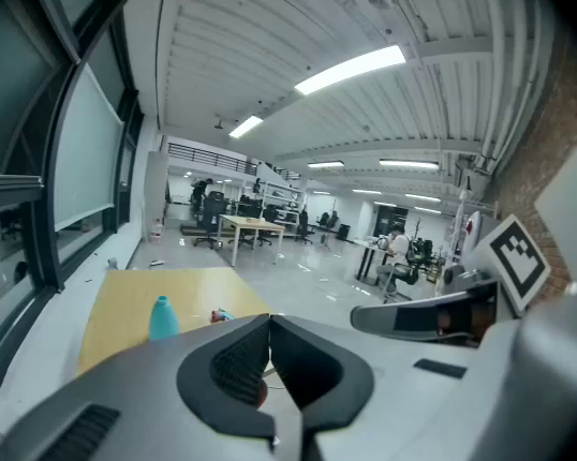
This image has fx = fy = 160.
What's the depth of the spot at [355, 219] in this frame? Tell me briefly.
Somewhere near 5.09 m.

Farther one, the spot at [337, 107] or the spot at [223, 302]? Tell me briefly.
The spot at [337, 107] is the farther one.

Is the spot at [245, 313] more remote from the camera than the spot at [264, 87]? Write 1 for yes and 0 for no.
0

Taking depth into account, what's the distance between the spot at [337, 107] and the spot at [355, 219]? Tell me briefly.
3.49 m

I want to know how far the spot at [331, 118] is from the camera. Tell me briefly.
Looks like 2.64 m.

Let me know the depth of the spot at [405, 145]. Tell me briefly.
2.61 m.

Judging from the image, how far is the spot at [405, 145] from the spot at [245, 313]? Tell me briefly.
3.73 m

